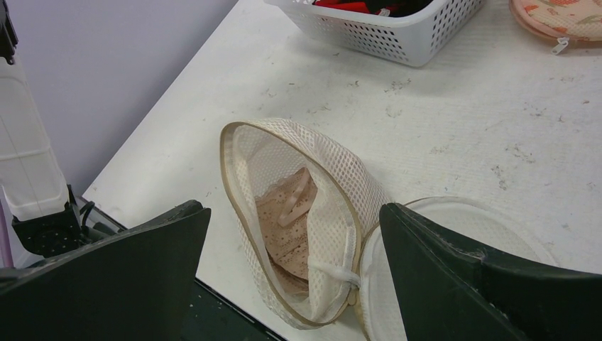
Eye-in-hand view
Input: For this image, determine the depth of pixel (245, 207). (Unit: cm) Format: JSON
Output: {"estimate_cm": 28.5}
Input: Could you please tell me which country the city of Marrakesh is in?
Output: Marrakesh is in Morocco.
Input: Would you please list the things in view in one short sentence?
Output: I can see an open mesh bag with beige fabric inside, a white plastic basket holding red and black items, part of a floral pouch, and dark gripper fingers over a white surface.
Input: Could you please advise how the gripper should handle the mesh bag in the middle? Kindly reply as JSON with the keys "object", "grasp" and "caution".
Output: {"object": "mesh bag", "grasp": "pinch the rim gently", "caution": "avoid snagging the mesh or spilling the contents"}
Input: How far into the scene is pixel (34, 44), counting from the camera? (Unit: cm) Format: JSON
Output: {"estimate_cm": 59.2}
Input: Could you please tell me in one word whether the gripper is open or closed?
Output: Open
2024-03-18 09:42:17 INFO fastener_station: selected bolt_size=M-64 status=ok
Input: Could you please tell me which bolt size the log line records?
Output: The bolt size is M-64.
Input: Is pixel (144, 118) more in the foreground than the spot at (292, 226)? Format: JSON
Output: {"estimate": false}
